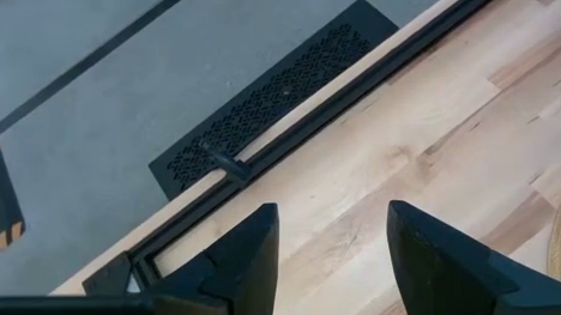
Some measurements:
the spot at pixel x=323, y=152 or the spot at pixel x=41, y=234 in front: spot at pixel x=323, y=152
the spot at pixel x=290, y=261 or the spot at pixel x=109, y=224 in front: spot at pixel x=290, y=261
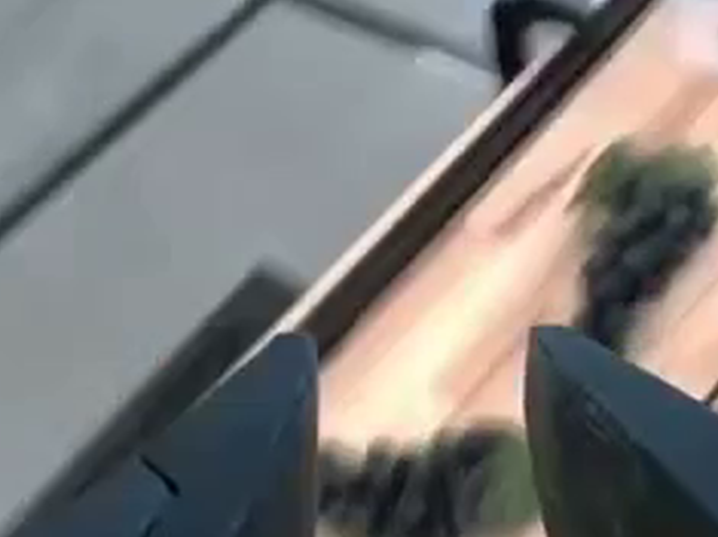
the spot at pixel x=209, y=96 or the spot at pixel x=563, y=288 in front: spot at pixel x=563, y=288
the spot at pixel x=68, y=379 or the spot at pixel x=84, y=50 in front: spot at pixel x=68, y=379
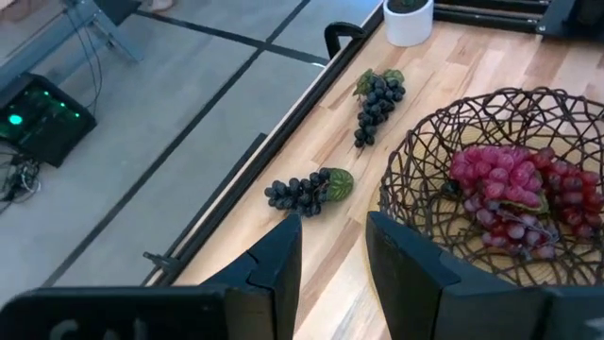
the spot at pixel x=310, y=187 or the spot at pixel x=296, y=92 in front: spot at pixel x=310, y=187
